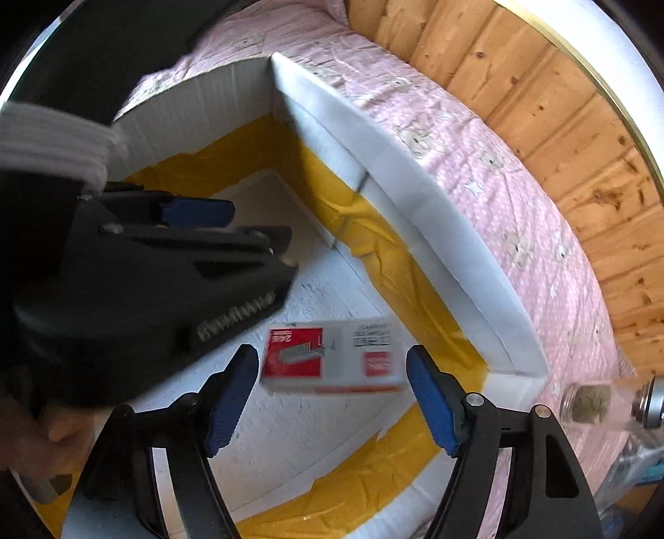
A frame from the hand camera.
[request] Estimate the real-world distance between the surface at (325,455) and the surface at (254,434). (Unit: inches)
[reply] ~2.2 in
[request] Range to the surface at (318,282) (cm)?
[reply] 19.2 cm, roughly.
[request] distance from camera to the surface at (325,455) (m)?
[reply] I'd estimate 0.160 m.
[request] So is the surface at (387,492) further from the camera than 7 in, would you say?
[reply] no
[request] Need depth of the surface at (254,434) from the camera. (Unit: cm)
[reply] Close to 15.7 cm.
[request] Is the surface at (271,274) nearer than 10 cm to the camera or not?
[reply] yes
